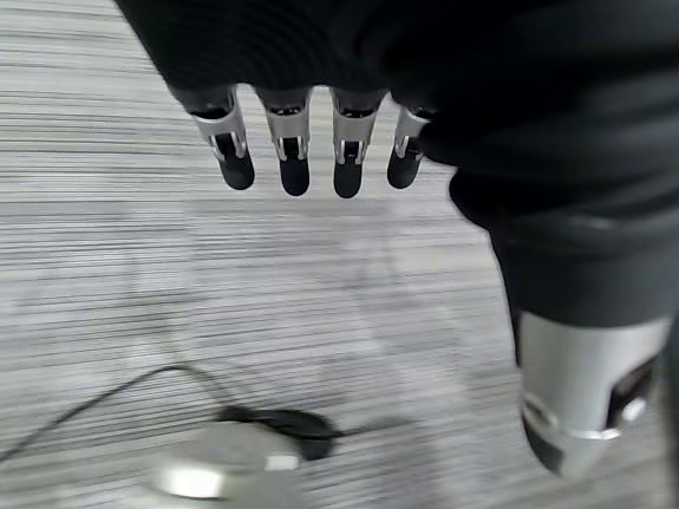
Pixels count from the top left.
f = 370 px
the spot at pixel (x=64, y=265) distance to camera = 56.6 cm
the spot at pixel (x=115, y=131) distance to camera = 62.5 cm
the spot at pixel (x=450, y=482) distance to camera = 65.8 cm
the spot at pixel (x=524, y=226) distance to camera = 5.4 cm
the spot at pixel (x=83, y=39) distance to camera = 64.3 cm
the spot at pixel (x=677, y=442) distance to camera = 75.4 cm
